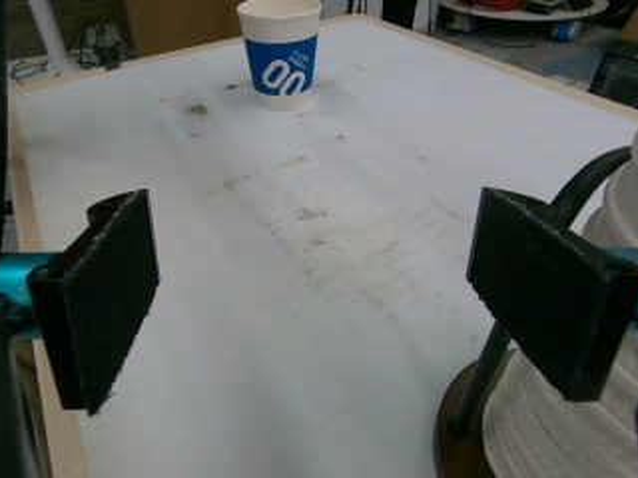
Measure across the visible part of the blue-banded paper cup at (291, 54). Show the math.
Real span ≈ 6.5 cm
Edge pixels: (248, 54), (316, 54)
Apparent span = 316 − 248 = 68 px
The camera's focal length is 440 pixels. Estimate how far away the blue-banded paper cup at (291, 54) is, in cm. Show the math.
Distance = focal length × real span ÷ apparent span = 440 × 6.5 ÷ 68 = 42.1 cm
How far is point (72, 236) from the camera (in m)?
0.306
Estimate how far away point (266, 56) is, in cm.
40.9
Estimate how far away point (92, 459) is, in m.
0.190
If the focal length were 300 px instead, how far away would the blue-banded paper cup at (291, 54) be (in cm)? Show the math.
Distance = focal length × real span ÷ apparent span = 300 × 6.5 ÷ 68 = 28.7 cm
